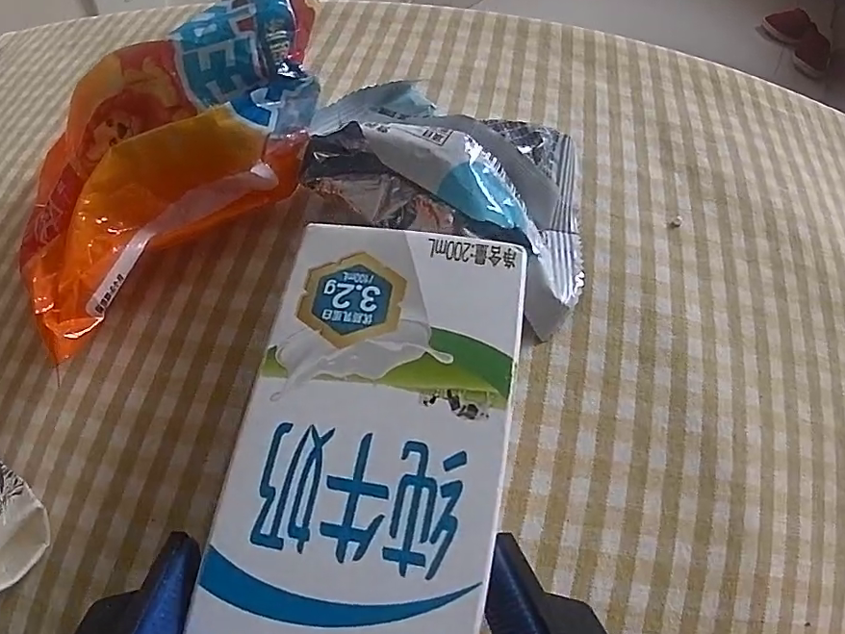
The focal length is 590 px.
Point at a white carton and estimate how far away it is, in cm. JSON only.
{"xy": [335, 615], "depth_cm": 9.6}
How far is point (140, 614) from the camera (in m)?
0.088
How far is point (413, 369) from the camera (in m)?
0.113
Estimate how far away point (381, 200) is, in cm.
15.2
